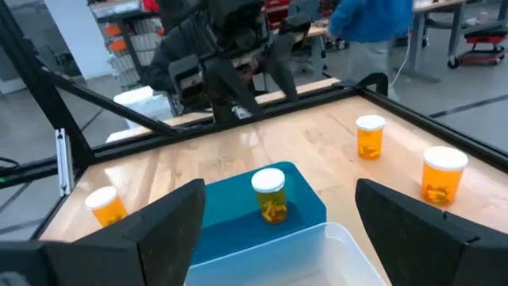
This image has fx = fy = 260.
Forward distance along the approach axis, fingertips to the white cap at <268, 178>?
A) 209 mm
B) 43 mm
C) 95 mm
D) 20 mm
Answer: A
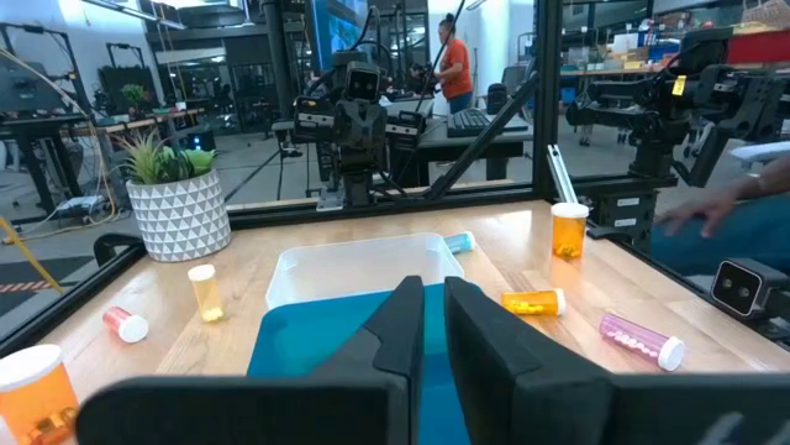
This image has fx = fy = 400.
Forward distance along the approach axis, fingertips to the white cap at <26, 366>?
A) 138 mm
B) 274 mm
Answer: A
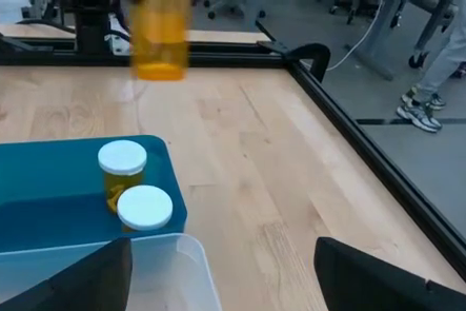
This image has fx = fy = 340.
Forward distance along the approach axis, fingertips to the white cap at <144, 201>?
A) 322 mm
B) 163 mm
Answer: B
